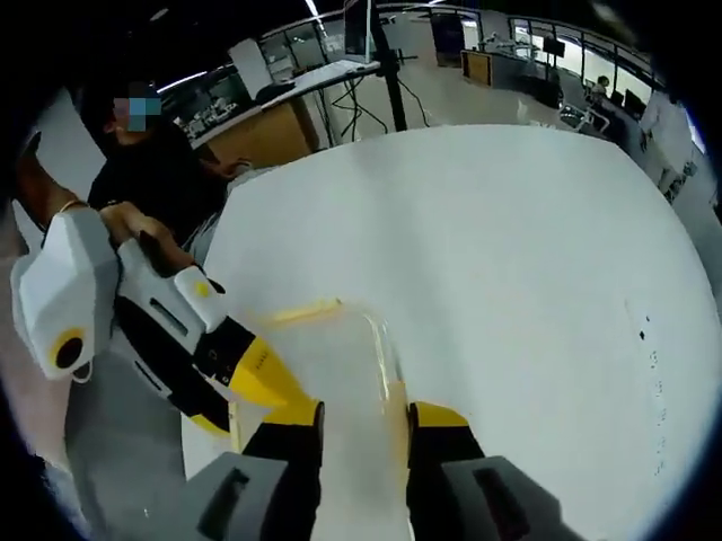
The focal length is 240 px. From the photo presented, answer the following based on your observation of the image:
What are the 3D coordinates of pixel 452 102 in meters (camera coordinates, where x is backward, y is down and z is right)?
(-1.925, -2.133, 1.032)

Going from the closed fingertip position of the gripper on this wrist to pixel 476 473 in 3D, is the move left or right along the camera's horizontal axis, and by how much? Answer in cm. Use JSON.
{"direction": "right", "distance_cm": 2.3}

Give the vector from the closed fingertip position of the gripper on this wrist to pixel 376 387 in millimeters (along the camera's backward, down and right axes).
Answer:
(-62, 28, 1)

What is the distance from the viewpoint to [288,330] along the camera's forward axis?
0.234 metres

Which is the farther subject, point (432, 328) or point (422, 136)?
point (422, 136)

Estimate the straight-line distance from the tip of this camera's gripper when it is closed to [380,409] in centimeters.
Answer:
6.8

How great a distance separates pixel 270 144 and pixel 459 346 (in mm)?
1805

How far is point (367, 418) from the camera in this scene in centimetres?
17.7

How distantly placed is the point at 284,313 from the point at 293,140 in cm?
166.2

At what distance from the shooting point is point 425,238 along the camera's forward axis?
0.255m

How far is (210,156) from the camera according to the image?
1353mm

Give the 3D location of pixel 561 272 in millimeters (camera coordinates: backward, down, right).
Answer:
(-197, -19, 223)

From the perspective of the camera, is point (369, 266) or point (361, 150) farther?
point (361, 150)

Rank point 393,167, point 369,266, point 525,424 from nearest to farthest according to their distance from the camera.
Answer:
point 525,424 < point 369,266 < point 393,167

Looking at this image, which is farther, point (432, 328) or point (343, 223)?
point (343, 223)

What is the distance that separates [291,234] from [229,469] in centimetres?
29.4

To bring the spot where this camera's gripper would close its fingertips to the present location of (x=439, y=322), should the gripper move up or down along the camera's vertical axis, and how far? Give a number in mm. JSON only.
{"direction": "up", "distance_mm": 25}

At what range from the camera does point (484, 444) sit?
14.4 centimetres

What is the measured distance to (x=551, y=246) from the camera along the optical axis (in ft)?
0.704

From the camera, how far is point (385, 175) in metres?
0.330

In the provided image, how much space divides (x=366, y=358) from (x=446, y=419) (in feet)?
0.388

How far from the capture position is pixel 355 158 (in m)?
0.376

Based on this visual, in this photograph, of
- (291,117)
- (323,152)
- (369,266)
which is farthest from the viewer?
(291,117)

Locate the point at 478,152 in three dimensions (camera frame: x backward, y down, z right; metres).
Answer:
(-0.327, -0.238, 0.203)

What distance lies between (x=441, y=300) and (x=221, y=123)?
6.494 ft

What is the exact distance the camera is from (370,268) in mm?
250
